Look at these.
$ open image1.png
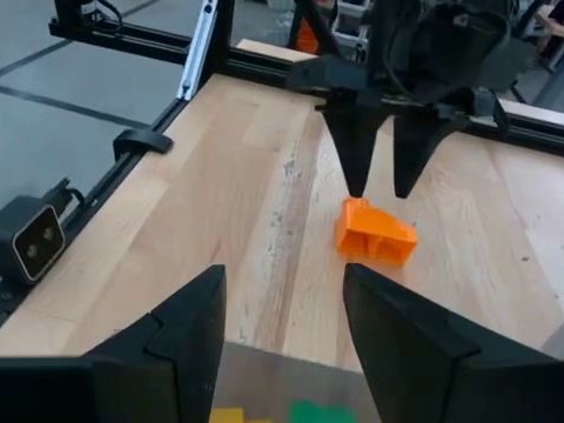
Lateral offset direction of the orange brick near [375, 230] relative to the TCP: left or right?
Looks like right.
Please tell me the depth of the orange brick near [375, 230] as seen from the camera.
Around 329 mm.
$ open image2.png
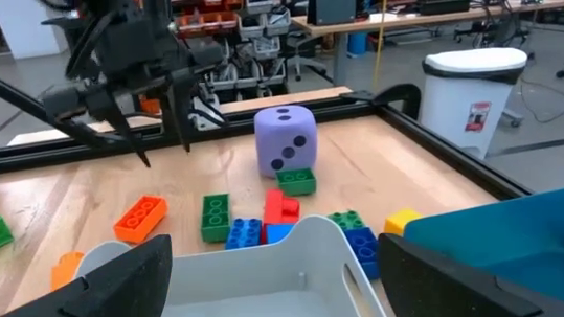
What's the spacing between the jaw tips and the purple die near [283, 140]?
344 mm.
